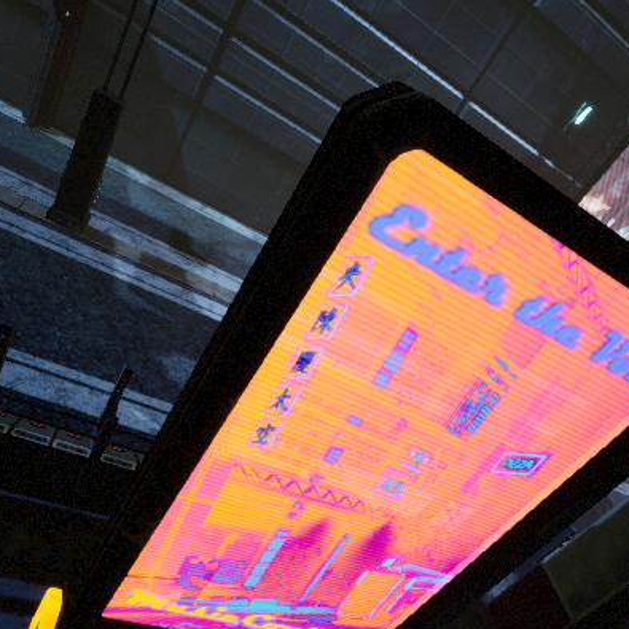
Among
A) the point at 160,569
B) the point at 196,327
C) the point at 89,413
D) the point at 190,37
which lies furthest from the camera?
the point at 190,37

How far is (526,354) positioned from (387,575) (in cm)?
1421

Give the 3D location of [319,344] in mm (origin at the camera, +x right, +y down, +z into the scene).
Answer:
(111, 725, 11401)

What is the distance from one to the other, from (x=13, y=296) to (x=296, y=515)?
5083mm

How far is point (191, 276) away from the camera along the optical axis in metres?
10.7

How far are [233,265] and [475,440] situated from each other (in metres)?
7.07

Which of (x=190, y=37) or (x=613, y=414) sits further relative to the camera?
(x=190, y=37)

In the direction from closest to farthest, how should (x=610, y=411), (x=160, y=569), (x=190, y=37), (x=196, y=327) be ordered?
1. (x=610, y=411)
2. (x=160, y=569)
3. (x=196, y=327)
4. (x=190, y=37)

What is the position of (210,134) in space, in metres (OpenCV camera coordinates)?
(-2.71, -4.65, 13.85)

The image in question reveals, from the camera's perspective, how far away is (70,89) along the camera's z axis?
42.7 ft

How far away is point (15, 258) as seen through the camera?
8.09 m

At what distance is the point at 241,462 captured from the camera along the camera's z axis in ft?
23.0

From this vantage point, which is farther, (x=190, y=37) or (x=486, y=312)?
(x=486, y=312)

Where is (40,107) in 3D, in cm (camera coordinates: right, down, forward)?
(-641, -478, 1246)

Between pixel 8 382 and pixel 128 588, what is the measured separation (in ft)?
12.1

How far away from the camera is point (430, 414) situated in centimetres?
1152

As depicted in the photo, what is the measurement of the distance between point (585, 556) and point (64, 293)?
8300 mm

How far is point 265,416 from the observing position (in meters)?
8.18

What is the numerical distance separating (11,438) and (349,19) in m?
12.0

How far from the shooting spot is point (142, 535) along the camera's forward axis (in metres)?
2.63

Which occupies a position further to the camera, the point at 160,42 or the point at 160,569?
the point at 160,42

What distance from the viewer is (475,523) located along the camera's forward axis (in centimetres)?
346

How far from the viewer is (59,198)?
9.34 meters
